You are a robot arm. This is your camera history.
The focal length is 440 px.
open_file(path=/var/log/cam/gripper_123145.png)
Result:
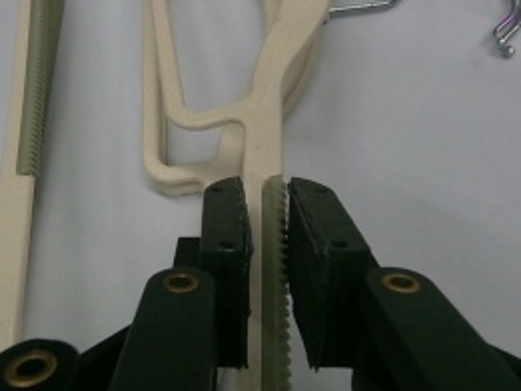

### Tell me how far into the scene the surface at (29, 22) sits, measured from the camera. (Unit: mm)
186 millimeters

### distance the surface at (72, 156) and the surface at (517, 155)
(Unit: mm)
162 millimeters

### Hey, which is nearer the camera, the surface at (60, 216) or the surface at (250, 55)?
The surface at (60, 216)

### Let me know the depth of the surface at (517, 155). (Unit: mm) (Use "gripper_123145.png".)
154 millimeters

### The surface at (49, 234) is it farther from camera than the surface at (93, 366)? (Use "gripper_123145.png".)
Yes

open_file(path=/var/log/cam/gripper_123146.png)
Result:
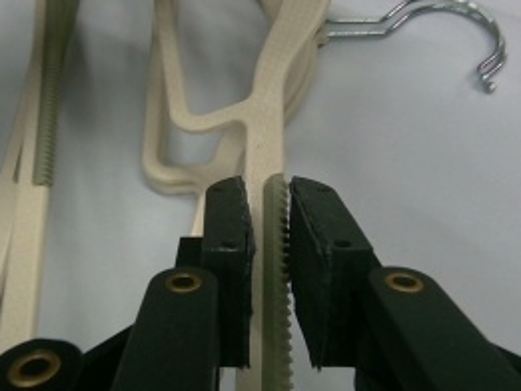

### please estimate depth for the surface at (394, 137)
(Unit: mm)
175 millimeters

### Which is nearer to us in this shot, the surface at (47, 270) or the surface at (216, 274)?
The surface at (216, 274)

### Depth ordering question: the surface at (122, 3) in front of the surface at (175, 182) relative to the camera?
No

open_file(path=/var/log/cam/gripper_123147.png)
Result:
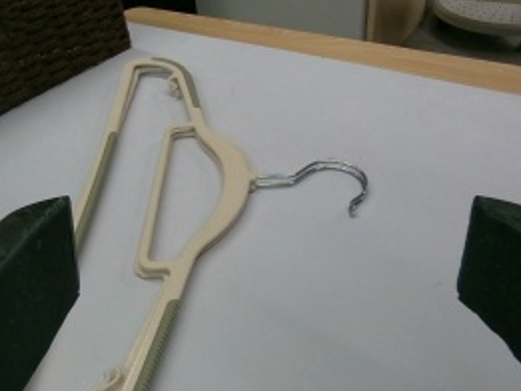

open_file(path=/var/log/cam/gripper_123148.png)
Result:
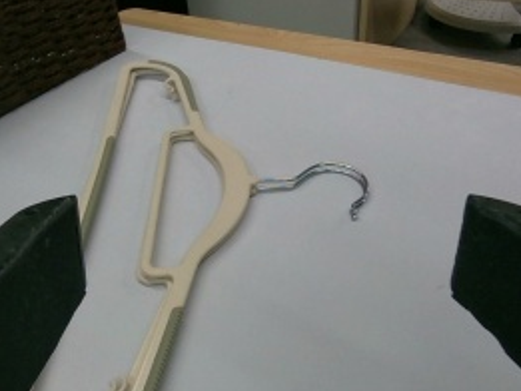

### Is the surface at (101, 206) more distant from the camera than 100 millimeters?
Yes

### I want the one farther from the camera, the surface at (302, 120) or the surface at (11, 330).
The surface at (302, 120)

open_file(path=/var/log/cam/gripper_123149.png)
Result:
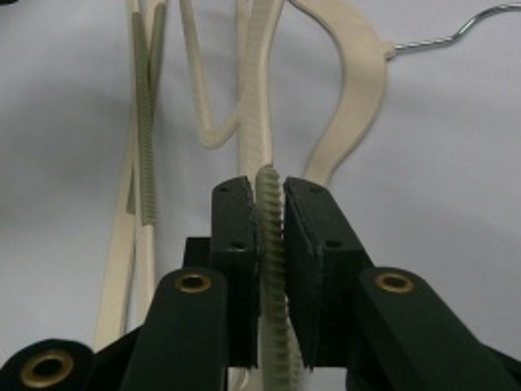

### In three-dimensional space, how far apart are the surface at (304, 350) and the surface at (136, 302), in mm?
105 millimeters

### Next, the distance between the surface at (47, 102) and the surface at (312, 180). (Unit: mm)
166 millimeters

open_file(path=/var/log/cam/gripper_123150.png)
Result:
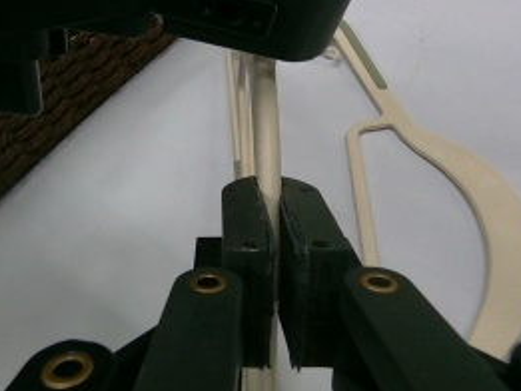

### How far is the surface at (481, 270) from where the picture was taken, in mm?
191 millimeters

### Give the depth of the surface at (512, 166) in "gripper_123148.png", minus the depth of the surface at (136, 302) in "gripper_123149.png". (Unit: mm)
145 millimeters

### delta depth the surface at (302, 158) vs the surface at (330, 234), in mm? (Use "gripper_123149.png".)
110 millimeters

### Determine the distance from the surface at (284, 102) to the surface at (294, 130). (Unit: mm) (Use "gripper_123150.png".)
28 millimeters

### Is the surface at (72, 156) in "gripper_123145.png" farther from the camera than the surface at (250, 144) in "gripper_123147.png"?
No

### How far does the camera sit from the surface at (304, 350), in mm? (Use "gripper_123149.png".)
81 millimeters

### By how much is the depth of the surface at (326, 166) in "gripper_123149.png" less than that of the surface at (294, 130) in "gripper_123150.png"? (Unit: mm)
85 millimeters

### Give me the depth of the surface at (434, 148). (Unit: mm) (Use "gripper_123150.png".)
233 millimeters

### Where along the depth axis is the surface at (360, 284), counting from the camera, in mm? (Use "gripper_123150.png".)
73 millimeters

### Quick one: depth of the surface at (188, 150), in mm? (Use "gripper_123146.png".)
172 millimeters

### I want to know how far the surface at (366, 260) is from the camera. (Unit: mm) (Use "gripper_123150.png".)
204 millimeters

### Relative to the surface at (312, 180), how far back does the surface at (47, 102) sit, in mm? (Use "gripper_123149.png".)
63 millimeters

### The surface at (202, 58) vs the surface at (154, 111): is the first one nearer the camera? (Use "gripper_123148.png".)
No

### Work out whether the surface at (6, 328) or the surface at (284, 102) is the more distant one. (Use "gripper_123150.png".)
The surface at (284, 102)

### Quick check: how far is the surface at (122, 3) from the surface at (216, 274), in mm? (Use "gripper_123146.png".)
190 millimeters

